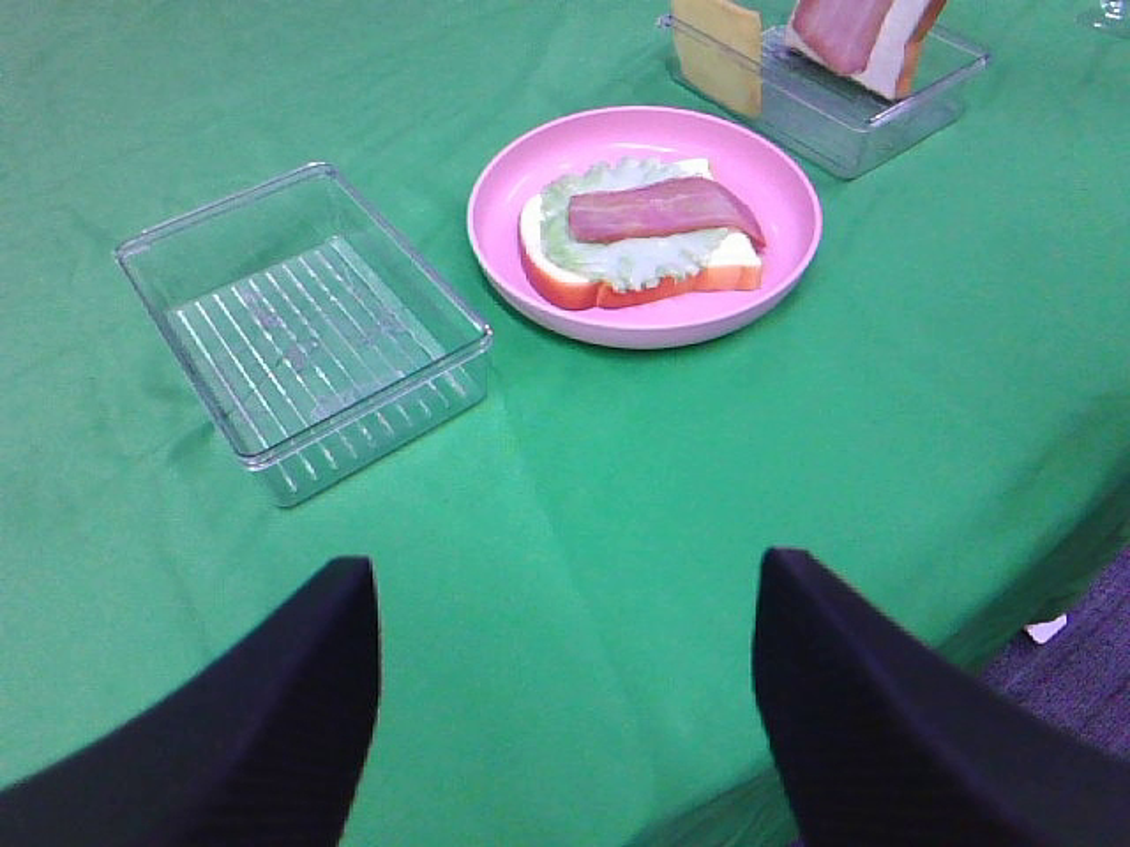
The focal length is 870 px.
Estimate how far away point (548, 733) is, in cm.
35.6
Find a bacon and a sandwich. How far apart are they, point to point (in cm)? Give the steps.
Bacon: at (684, 203), depth ≈ 51.7 cm
Sandwich: at (632, 230), depth ≈ 51.0 cm
Gap across the image ≈ 3.5 cm
Depth gap = 51.7 - 51.0 = 0.7 cm
Straight-line distance = sqrt(gap across the image^2 + depth gap^2) = sqrt(3.5^2 + 0.7^2) = 3.6 cm
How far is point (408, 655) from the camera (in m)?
0.378
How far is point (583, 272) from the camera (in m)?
0.499
